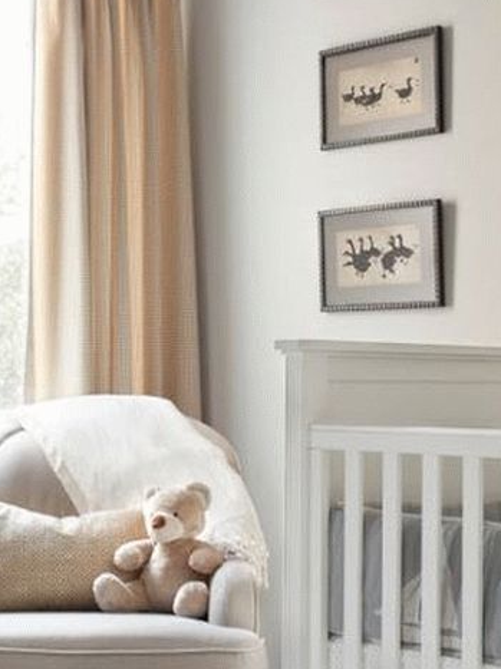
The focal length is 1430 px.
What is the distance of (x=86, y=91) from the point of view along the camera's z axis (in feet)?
12.6

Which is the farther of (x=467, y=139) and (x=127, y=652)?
(x=467, y=139)

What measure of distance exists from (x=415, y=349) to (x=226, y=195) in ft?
4.77

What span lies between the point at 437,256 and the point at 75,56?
1.13m

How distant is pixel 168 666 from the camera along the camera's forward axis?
8.33 feet

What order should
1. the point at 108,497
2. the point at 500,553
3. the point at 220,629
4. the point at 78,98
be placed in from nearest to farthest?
the point at 500,553
the point at 220,629
the point at 108,497
the point at 78,98

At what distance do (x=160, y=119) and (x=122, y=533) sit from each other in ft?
4.78

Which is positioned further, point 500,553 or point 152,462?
point 152,462

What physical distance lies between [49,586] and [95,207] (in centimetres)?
127

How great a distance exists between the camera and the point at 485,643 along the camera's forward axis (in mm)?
2214

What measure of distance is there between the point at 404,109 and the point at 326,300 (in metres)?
0.52

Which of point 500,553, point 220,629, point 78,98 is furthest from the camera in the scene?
point 78,98

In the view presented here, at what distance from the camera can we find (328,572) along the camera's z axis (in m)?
2.45

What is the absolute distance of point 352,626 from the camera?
238 cm

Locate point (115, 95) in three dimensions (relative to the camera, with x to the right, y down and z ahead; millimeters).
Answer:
(-365, -646, 3885)

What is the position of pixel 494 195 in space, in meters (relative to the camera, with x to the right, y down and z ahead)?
(0.56, -0.32, 3.32)

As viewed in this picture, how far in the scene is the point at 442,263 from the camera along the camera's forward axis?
3400mm

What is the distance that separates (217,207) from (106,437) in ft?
3.28

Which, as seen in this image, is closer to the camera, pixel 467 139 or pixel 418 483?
pixel 418 483

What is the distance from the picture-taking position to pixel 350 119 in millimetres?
3622

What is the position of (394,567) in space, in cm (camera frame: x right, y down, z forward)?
(23, 38, 232)

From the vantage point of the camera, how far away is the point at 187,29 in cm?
410

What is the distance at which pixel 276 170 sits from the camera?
3.83m
